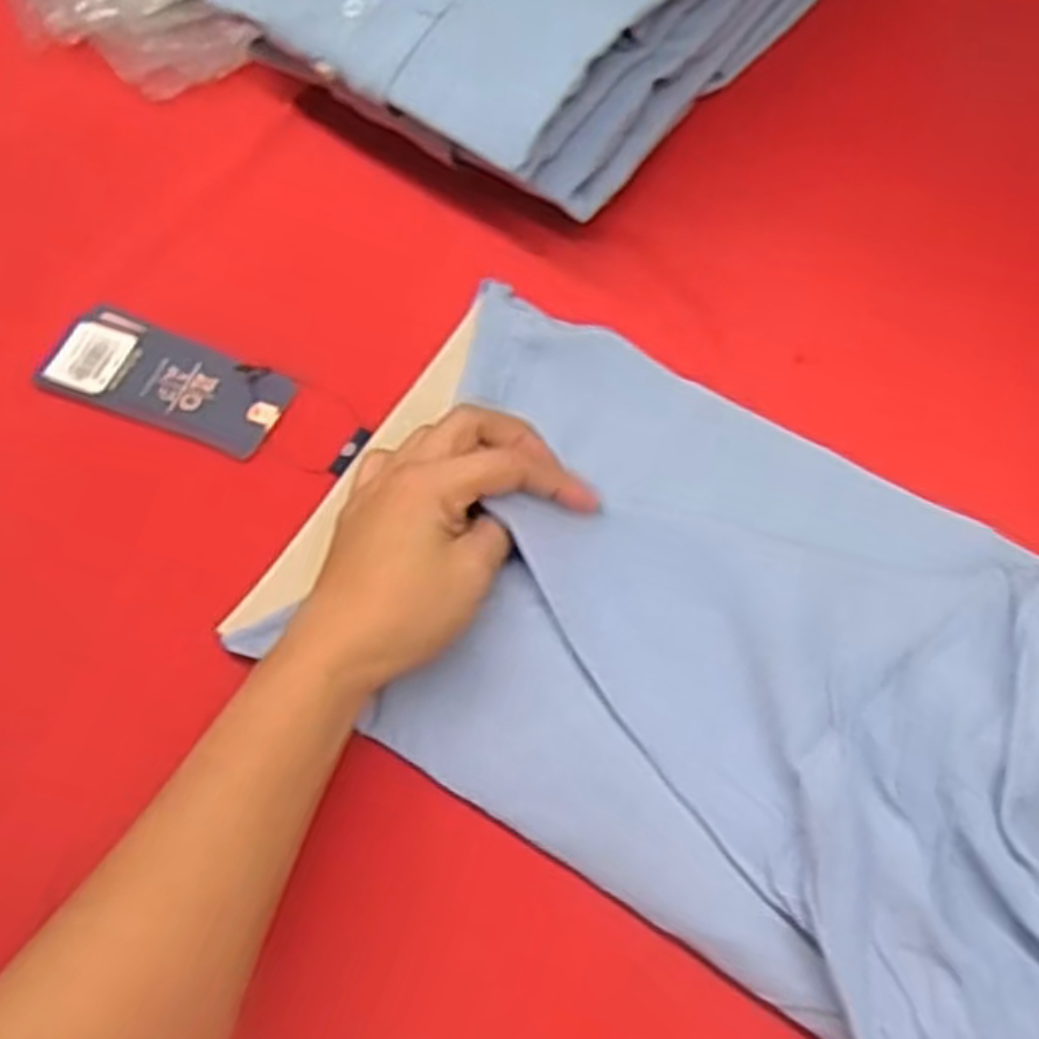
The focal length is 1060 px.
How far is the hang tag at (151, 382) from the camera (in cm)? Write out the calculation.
Edges: (60, 342), (278, 423)
Actual size ≈ 11.4 cm
Size in the image = √((278 − 60)² + (423 − 342)²) = 233 px
Distance = focal length × actual size ÷ size in the image = 1060 × 11.4 ÷ 233 = 51.9 cm
